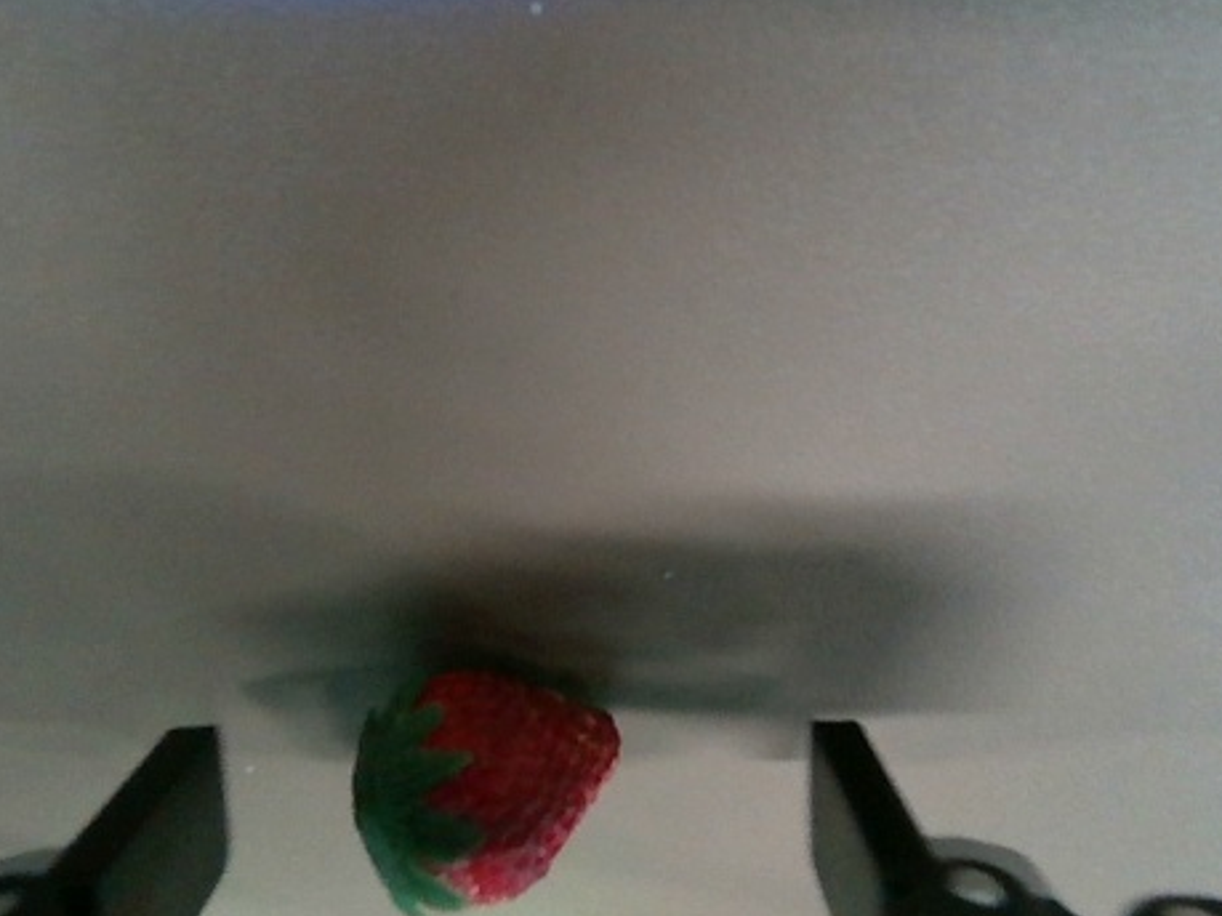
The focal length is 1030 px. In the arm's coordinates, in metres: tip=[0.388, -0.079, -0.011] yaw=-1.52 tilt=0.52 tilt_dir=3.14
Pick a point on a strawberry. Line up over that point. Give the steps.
Strawberry: pixel (483, 765)
Where the gripper would land: (519, 746)
Error right in the picture ≈ -0.003 m
Error up in the picture ≈ 0.021 m
Picture right, in the arm's axes = (cos(yaw), sin(yaw)) = (cos(-1.52), sin(-1.52)) = (0.051, -0.999)
Picture up, in the arm's axes = (-sin(yaw), cos(yaw)) = (0.999, 0.051)
Move = error right × picture right + error up × picture up = -0.003 × (0.051, -0.999) + 0.021 × (0.999, 0.051) = (0.021, 0.004) m
New position = tip + move = (0.388, -0.079) + (0.021, 0.004) = (0.409, -0.075) m
Length of the move = √(0.021² + 0.004²) = 0.021 m
Lined up before moving (within 0.02 m)? 0.021 ≥ 0.02, so no
